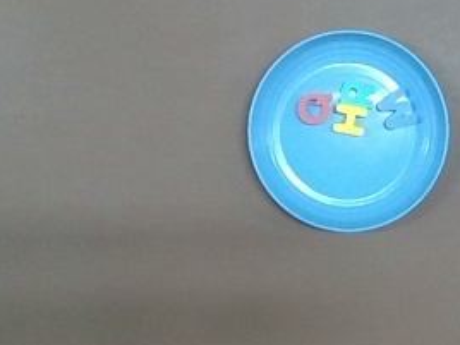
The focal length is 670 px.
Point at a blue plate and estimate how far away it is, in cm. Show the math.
Location: (349, 119)
Edges: (249, 131), (448, 131)
Apparent size = 448 - 249 = 199 px
Actual size ~ 19.7 cm
Distance from the camera = focal length * actual size / apparent size = 670 * 19.7 / 199 = 66.3 cm
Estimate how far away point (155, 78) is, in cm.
67.5
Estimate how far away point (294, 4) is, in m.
0.665
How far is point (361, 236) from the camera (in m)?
0.688
